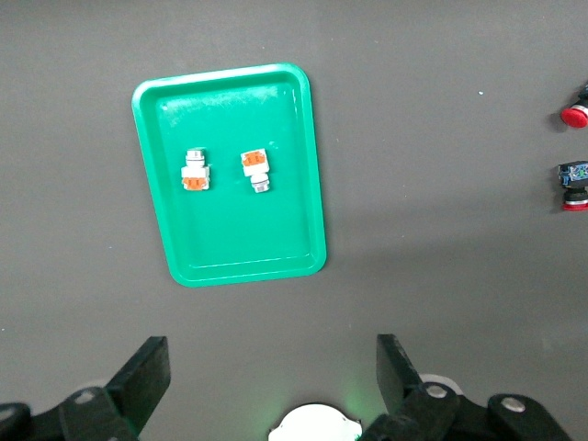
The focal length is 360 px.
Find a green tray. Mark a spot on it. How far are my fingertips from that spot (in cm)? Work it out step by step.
Where the fingertips would meet: pixel (274, 359), depth: about 16.4 cm
Green tray: pixel (227, 233), depth: about 60.5 cm
Ahead = object depth - fingertip depth = 60.5 - 16.4 = 44.1 cm
Right of the fingertips: about -10.7 cm
Down from the fingertips: about -4.6 cm
Distance = sqrt(ahead^2 + right^2 + down^2) = sqrt(44.1^2 + (-10.7)^2 + (-4.6)^2) = 45.6 cm
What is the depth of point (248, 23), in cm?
51.7
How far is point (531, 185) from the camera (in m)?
0.579
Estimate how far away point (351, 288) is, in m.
0.633
